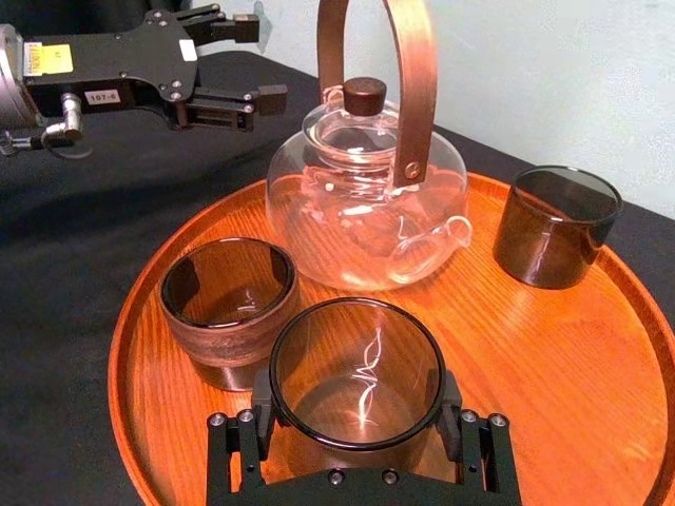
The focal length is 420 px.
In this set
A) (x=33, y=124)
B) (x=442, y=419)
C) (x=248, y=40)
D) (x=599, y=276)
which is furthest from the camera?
(x=248, y=40)

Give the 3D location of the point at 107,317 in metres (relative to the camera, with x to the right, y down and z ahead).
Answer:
(-0.157, 0.040, 0.278)

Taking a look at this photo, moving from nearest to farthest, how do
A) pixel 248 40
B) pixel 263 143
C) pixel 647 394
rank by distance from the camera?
pixel 647 394 → pixel 248 40 → pixel 263 143

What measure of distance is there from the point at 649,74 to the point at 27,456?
0.480 meters

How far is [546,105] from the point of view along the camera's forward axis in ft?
1.275

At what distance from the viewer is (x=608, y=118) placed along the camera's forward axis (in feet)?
1.160

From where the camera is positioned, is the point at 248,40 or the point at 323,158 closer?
the point at 323,158

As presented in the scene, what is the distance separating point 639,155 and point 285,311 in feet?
1.099

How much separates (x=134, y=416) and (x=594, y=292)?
0.954ft

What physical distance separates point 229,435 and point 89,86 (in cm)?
21.8

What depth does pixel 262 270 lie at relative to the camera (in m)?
0.249

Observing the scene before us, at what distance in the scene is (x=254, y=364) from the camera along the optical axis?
210 mm

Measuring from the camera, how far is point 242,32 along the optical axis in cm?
30.4

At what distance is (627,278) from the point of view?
269 mm

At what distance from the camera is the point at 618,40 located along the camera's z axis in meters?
0.324

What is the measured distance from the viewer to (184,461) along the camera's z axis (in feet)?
0.660

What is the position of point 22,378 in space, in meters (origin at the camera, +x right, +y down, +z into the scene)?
(-0.188, 0.071, 0.244)

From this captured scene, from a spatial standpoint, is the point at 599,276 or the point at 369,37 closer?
the point at 599,276

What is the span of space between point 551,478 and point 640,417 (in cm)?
6.3

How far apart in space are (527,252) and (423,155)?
10.8 centimetres

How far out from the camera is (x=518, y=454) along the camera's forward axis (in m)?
0.200

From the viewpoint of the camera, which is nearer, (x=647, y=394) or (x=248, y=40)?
(x=647, y=394)

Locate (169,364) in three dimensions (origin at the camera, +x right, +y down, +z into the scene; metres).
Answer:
(-0.101, 0.062, 0.243)
